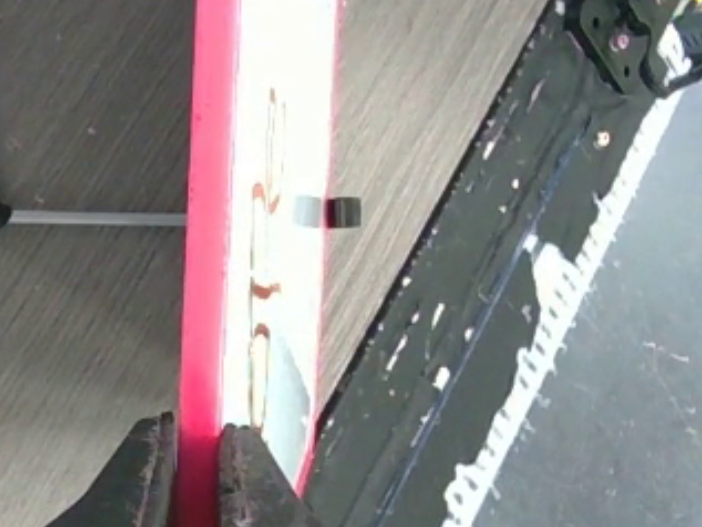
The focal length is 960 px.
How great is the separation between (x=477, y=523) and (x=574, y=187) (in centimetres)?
19.9

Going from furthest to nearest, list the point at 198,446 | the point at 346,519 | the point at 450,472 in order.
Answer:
the point at 450,472, the point at 346,519, the point at 198,446

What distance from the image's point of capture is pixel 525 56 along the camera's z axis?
0.539 m

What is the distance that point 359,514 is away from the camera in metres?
0.461

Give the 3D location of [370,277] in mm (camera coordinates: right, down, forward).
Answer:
(8, 8, 471)

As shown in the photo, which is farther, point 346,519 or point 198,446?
point 346,519

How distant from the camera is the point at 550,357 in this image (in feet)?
1.873

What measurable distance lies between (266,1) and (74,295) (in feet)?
0.745

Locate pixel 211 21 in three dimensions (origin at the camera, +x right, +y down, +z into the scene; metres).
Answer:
(-0.020, -0.034, 0.136)

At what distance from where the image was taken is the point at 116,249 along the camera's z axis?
1.224ft

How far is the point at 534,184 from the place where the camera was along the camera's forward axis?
0.551 meters

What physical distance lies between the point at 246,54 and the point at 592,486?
0.520 meters

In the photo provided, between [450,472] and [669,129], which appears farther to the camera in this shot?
[669,129]

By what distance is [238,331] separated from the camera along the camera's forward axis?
0.145 metres

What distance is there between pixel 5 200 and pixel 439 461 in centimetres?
27.4

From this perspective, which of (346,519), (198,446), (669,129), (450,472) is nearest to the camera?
(198,446)

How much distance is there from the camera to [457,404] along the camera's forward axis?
51.8cm

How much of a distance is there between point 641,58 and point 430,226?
0.627ft

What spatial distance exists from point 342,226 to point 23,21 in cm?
16.0

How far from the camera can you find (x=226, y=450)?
122mm

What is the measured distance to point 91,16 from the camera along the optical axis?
0.361 m

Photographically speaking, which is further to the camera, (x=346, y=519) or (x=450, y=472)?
(x=450, y=472)

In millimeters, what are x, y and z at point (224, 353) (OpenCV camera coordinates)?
(-18, 13, 134)
